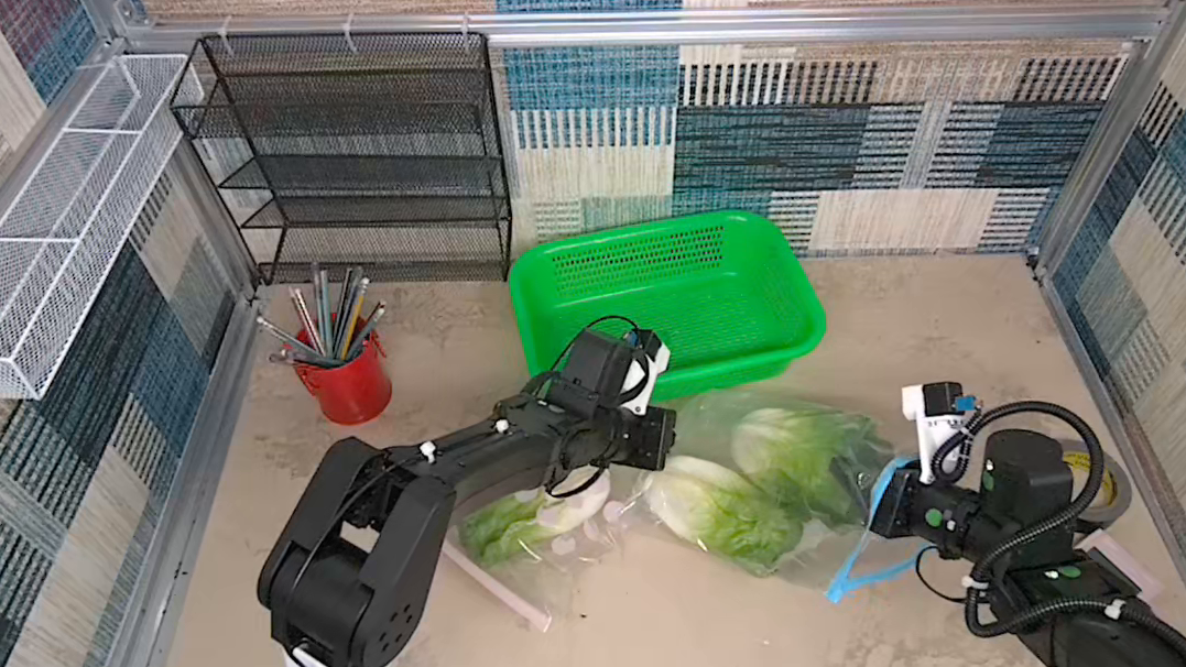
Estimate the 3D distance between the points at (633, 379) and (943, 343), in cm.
50.2
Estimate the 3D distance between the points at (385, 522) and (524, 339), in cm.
47.0
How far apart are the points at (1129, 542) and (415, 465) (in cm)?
81.8
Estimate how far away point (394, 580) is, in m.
0.52
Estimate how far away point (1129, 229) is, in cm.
107.4
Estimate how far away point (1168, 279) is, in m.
1.00
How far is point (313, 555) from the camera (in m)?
0.54
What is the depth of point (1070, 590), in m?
0.62
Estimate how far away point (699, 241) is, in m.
1.17
